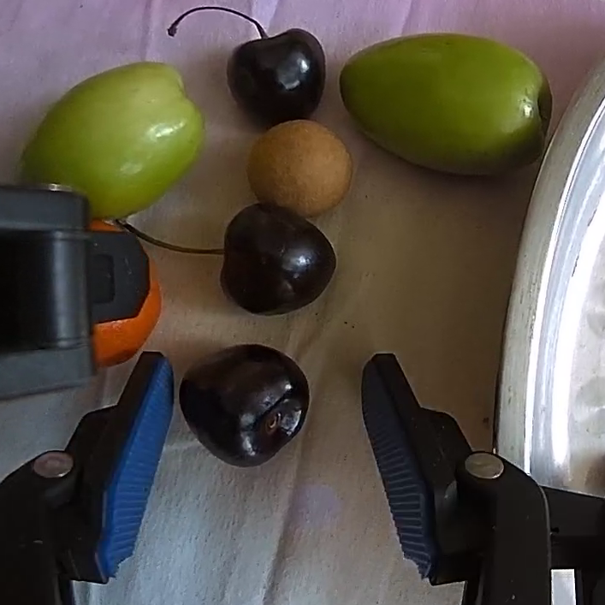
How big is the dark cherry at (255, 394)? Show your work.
Physical size ≈ 2.9 cm
Endpoints: (198, 439), (296, 363)
Size in the image = √((296 - 198)² + (439 - 363)²) = 124 px
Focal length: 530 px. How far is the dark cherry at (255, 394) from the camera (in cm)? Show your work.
Distance from the camera = focal length · physical size / size in the image = 530 · 2.9 / 124 = 12.4 cm
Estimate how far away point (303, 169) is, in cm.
13.0
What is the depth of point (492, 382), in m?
0.126
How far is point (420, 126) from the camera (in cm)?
12.4
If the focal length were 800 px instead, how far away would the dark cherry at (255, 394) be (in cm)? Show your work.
Distance from the camera = focal length · physical size / size in the image = 800 · 2.9 / 124 = 18.7 cm
